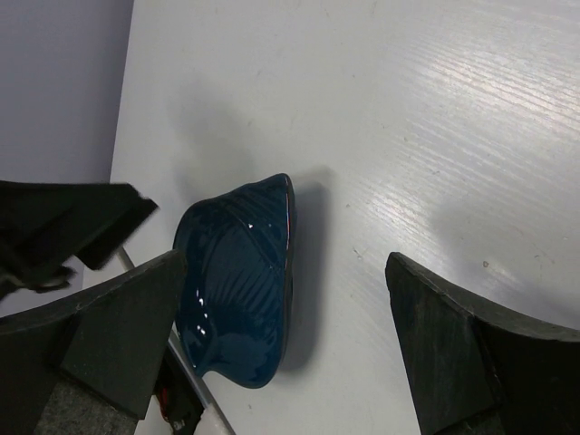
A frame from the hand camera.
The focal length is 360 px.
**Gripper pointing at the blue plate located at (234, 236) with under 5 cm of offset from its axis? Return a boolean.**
false

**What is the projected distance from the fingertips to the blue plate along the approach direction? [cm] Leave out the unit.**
6.7

